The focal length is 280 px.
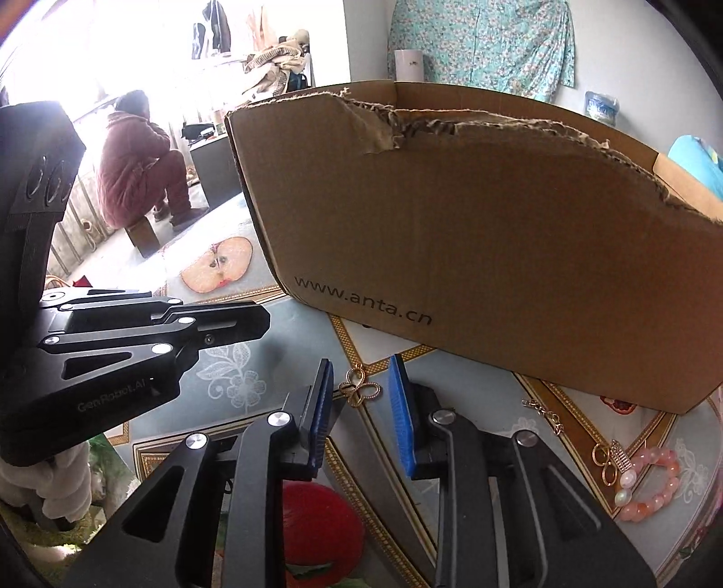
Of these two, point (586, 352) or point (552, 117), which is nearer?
point (586, 352)

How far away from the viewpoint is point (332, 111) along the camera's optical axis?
0.245ft

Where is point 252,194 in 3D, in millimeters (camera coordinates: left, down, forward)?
(52, -52, 123)

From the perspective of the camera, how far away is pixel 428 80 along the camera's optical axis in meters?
1.521

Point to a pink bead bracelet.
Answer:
[646, 483]

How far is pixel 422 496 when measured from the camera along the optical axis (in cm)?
9.2

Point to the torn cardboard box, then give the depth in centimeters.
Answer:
[474,235], 8.7 centimeters

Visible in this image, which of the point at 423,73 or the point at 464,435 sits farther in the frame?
the point at 423,73

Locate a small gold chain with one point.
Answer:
(543, 410)

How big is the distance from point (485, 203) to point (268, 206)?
0.318 ft

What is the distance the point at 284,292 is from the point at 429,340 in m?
0.098

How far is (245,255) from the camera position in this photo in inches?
8.48

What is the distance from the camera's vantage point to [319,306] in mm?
166

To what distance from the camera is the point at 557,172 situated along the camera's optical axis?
57 mm

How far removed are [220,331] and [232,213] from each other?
205mm

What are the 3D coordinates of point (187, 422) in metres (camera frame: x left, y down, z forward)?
(0.090, 0.065, 0.116)

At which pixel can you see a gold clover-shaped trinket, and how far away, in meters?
[358,387], 0.131 meters

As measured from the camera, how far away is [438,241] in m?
0.097

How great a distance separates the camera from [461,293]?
0.357 feet

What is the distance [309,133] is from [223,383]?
12.9 centimetres
